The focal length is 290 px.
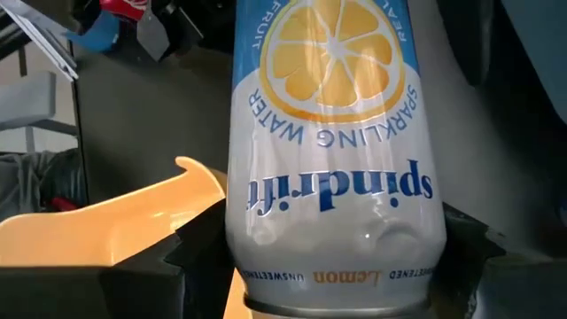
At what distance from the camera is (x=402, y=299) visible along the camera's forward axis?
0.066m

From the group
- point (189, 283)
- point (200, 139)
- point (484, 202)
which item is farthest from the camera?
point (200, 139)

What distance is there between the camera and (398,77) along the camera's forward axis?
71mm

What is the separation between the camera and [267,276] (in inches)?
2.64

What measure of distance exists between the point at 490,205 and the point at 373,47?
0.786ft

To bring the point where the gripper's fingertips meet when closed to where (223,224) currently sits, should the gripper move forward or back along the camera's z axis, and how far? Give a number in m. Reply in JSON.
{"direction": "back", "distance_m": 0.028}

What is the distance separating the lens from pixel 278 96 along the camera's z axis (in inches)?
2.77

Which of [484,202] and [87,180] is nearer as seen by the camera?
[484,202]

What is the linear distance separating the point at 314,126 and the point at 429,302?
0.054 metres

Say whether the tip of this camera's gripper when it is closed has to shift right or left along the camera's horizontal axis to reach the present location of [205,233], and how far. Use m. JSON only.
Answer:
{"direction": "left", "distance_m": 0.032}

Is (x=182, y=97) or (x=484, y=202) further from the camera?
(x=182, y=97)

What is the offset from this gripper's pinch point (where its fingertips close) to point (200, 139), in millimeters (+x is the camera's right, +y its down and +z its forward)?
(-118, -45, 245)

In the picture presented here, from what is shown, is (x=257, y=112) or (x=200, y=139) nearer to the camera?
(x=257, y=112)

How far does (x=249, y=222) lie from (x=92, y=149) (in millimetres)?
459

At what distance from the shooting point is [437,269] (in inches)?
2.87

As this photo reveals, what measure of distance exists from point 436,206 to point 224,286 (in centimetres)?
6.3

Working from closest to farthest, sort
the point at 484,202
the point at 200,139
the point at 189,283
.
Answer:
the point at 189,283, the point at 484,202, the point at 200,139

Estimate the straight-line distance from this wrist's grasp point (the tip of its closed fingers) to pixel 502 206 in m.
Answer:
0.216

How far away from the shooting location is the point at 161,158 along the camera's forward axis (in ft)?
1.224

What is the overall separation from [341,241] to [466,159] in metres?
0.243

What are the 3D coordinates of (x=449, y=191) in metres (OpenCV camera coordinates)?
(0.146, 0.028, 0.256)

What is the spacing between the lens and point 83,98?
44.9cm

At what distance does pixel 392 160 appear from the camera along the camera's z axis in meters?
0.066

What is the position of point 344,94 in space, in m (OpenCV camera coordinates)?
(0.013, -0.016, 0.068)

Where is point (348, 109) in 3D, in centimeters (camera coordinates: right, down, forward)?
(1.4, -1.2, 6.7)

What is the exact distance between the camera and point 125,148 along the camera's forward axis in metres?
0.401
